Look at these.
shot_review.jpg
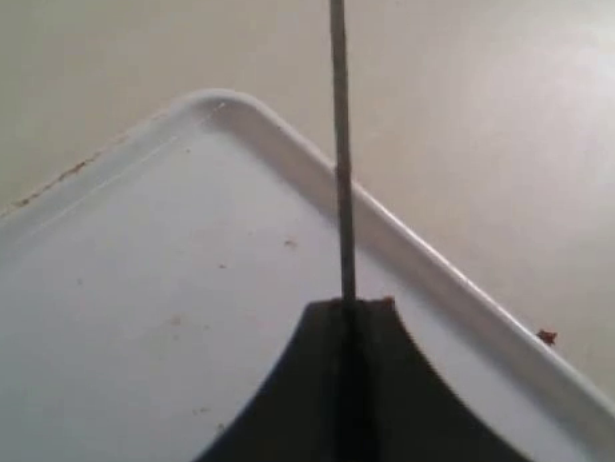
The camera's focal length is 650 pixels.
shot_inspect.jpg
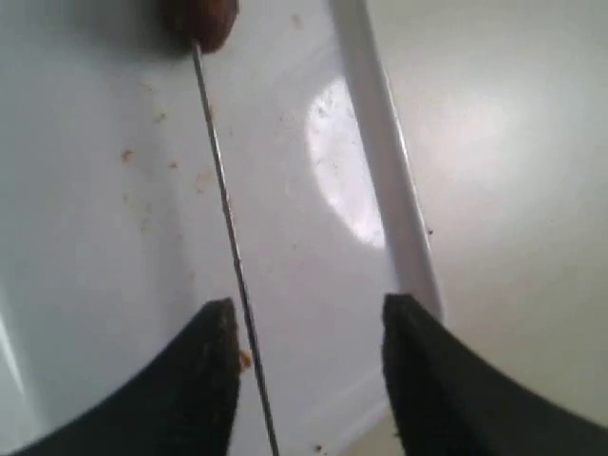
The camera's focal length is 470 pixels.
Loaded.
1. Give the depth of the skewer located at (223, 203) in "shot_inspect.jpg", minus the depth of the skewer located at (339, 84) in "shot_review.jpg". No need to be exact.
-163 millimetres
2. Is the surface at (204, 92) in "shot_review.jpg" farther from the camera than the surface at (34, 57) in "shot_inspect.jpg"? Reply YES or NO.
YES
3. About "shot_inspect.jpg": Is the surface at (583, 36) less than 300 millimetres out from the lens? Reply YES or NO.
NO
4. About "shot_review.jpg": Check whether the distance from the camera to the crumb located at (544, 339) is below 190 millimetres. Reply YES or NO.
NO
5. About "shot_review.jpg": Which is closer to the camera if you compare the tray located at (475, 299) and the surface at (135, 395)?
the surface at (135, 395)
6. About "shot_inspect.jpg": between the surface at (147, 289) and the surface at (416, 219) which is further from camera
the surface at (416, 219)
